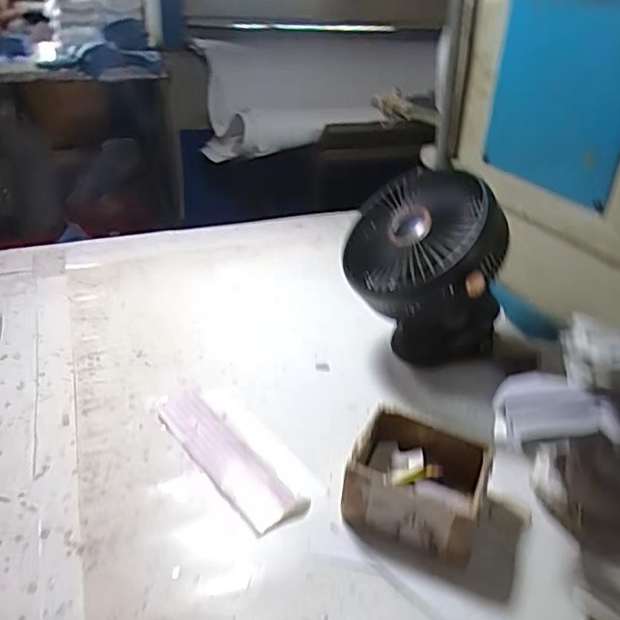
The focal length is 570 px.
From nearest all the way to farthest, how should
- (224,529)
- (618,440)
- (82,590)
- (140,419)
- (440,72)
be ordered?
1. (618,440)
2. (82,590)
3. (224,529)
4. (140,419)
5. (440,72)

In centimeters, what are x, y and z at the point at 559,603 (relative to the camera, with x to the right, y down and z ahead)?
(21.0, 24.6, 48.3)

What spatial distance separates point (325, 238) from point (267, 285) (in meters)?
0.300

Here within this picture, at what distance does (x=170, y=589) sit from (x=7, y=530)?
0.561ft

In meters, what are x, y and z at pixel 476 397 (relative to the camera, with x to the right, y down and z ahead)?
(0.207, 0.108, 0.715)

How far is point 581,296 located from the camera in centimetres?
91.8

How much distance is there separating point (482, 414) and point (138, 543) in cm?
40.6

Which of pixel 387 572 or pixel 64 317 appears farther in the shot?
pixel 64 317

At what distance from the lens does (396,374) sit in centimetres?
76.2

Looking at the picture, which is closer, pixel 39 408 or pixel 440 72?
pixel 39 408

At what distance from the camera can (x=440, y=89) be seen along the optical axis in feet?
3.094

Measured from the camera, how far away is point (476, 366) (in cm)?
74.5

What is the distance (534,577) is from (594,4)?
61.4 cm

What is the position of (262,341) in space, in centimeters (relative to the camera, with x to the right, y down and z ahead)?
(-6.6, 4.4, 80.3)

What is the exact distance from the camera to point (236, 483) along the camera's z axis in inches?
22.95

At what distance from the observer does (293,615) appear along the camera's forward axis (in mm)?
462

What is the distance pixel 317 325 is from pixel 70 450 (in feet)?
1.198

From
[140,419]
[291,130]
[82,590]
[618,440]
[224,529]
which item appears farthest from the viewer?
[291,130]

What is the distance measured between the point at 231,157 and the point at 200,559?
7.383 ft

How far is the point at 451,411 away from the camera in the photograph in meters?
0.708

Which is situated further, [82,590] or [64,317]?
[64,317]

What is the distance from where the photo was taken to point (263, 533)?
0.537 m

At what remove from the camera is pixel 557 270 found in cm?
91.0
